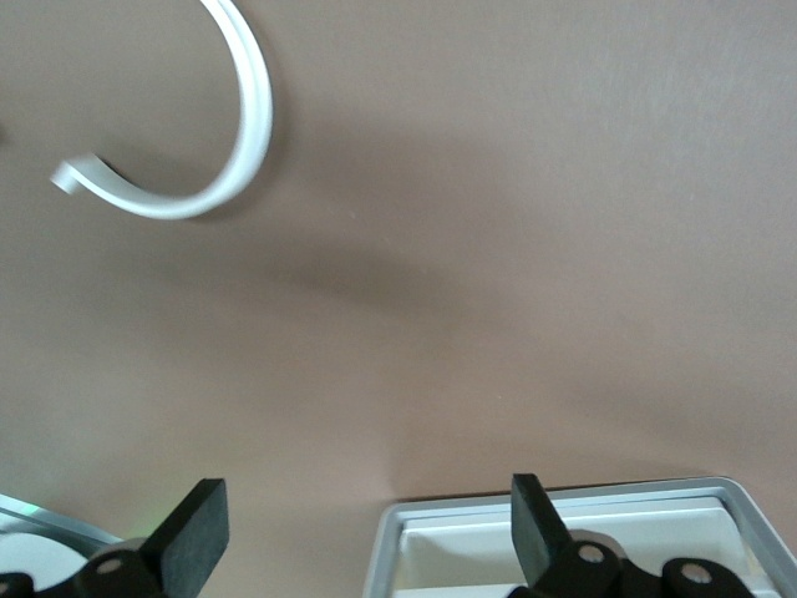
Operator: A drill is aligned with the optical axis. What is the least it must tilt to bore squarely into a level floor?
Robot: 25°
